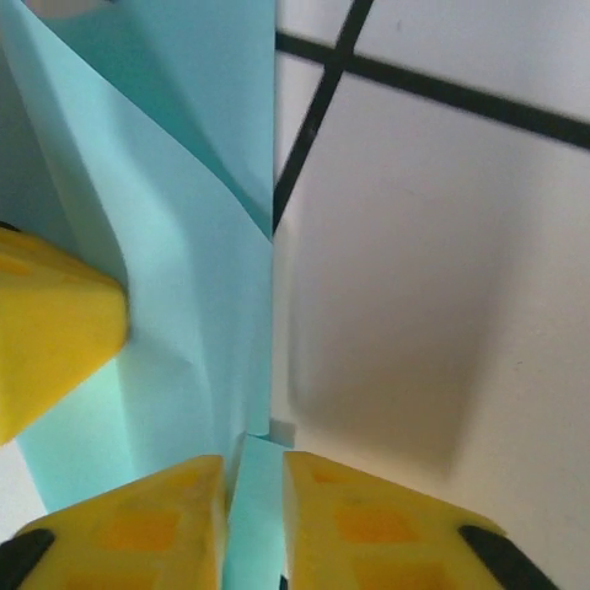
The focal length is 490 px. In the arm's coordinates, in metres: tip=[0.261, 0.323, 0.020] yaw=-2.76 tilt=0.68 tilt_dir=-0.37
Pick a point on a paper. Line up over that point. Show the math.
Paper: pixel (181, 307)
Where the gripper would land: (272, 465)
Offset right in the picture ~ -0.022 m
Offset up in the picture ~ 0.033 m
Picture right, in the arm's axes = (cos(yaw), sin(yaw)) = (cos(-2.76), sin(-2.76)) = (-0.928, -0.372)
Picture up, in the arm's axes = (-sin(yaw), cos(yaw)) = (0.372, -0.928)
Move = offset right * picture right + offset up * picture up = -0.022 * (-0.928, -0.372) + 0.033 * (0.372, -0.928) = (0.033, -0.022) m
Target = tip + move = (0.261, 0.323) + (0.033, -0.022) = (0.294, 0.301) m
Distance to move = sqrt(0.033**2 + (-0.022)**2) = 0.040 m
Already lined up (within 0.02 m)? 0.040 >= 0.02, so no
